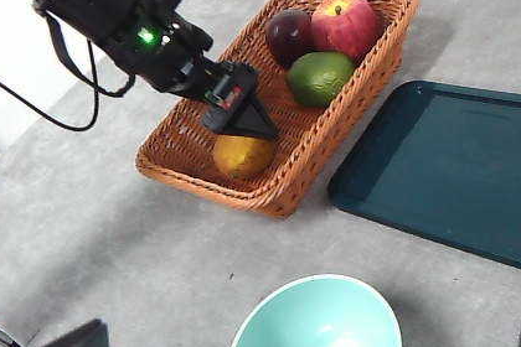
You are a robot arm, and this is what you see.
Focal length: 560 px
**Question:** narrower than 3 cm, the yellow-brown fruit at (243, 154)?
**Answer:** no

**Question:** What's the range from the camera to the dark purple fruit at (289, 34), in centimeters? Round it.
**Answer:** around 59 cm

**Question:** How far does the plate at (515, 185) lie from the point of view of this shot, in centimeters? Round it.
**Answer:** around 44 cm

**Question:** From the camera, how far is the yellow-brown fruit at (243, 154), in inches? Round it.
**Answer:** around 21 in

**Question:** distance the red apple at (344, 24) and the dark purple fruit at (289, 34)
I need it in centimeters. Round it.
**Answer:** around 7 cm

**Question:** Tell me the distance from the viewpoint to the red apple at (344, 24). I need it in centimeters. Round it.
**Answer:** around 55 cm

